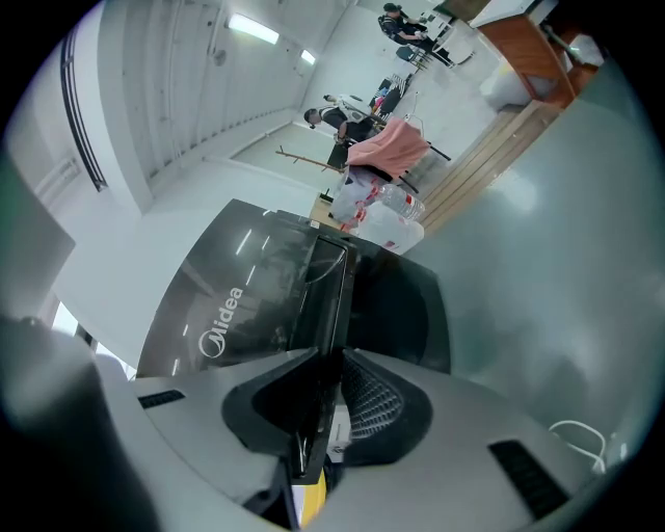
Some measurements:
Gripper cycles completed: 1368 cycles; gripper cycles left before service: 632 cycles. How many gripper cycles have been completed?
1368 cycles
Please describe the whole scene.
A gripper is close to a glossy dark Midea appliance in a bright room with white walls and ceiling lights. Behind it are clear plastic containers, a pink cloth and some wooden furniture. Two people in dark clothes are further back, and the view is tilted.
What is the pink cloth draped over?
A piece of furniture, likely a chair
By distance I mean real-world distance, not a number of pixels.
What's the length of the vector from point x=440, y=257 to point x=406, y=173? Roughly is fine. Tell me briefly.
1.7 m
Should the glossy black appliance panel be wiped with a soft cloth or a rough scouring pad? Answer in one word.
Soft
